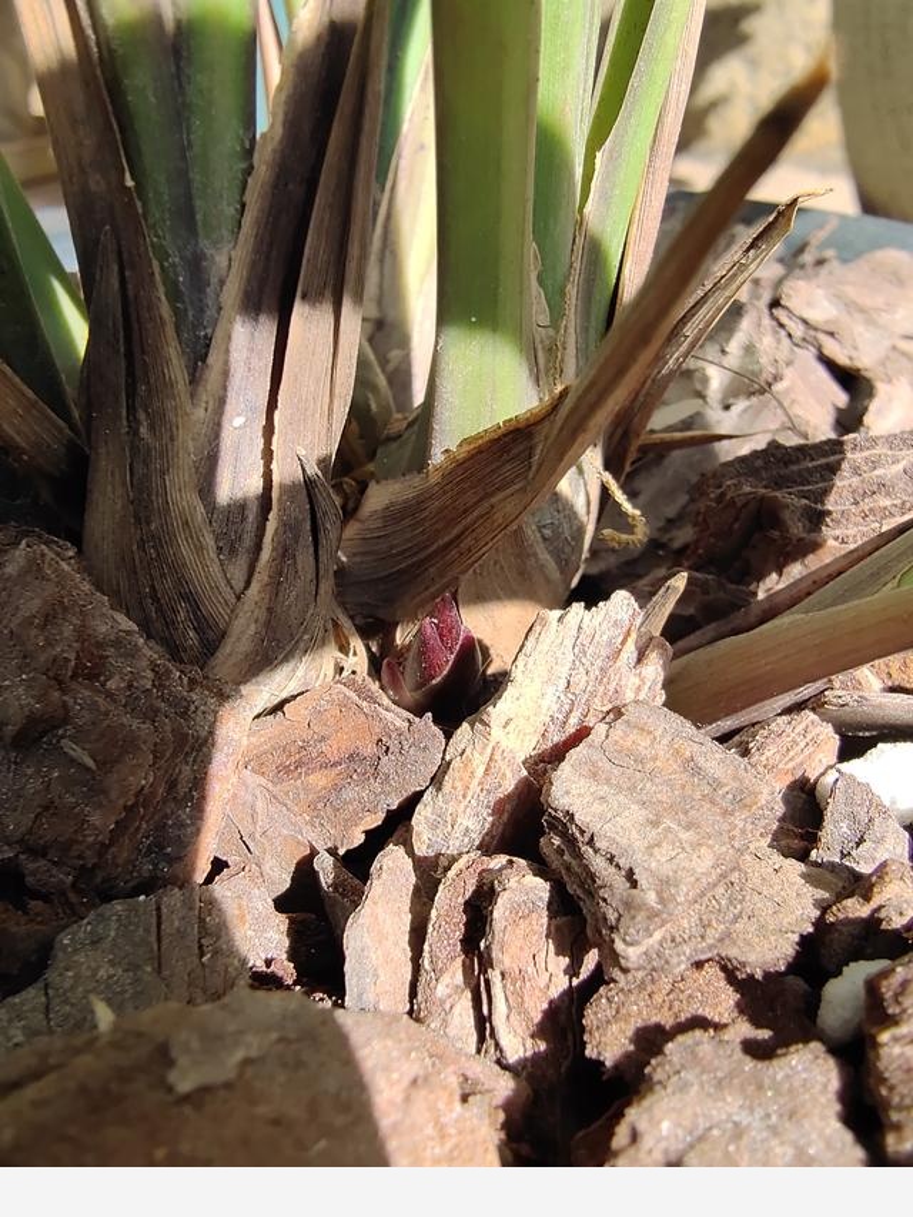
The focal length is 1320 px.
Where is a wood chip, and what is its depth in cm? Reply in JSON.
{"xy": [675, 851], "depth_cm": 12.8}
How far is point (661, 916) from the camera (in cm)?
12.3
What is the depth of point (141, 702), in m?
0.146
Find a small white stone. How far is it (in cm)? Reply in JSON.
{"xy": [846, 1000], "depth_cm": 11.9}
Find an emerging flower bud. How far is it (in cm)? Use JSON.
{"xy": [435, 665], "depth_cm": 16.8}
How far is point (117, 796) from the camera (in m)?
0.139
